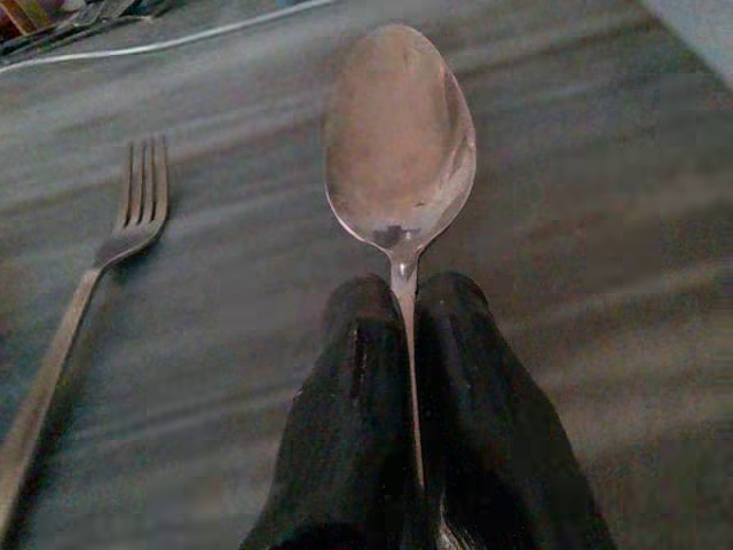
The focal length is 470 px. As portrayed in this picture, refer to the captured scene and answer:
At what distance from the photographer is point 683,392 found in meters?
0.09

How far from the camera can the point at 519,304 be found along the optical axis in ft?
0.38

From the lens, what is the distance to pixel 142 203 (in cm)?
18.6

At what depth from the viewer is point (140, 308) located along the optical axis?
14.7 centimetres

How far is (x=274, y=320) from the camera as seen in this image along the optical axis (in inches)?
5.18

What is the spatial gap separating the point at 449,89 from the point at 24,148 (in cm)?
25.1

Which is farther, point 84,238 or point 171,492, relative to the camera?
point 84,238

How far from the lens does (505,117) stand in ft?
0.55

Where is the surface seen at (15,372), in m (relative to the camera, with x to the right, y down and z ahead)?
(-0.107, 0.032, 0.141)

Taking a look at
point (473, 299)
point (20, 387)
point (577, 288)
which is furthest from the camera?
point (20, 387)

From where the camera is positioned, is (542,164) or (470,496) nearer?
(470,496)

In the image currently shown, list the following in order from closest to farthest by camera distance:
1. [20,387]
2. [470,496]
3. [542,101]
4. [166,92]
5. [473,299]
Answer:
[470,496]
[473,299]
[20,387]
[542,101]
[166,92]

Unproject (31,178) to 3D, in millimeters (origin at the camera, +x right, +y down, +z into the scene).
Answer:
(-165, -44, 228)

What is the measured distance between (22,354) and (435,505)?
0.14 metres

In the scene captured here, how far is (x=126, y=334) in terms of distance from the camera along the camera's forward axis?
141mm

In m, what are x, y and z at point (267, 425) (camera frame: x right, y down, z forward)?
(-0.024, 0.038, 0.111)

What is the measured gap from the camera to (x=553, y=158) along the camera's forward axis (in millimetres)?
148

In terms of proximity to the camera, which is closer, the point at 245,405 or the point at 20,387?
the point at 245,405

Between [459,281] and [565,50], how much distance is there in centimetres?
14.4

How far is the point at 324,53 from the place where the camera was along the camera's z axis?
24.8 centimetres

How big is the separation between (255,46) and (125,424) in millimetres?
235

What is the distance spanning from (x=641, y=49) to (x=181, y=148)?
0.20m
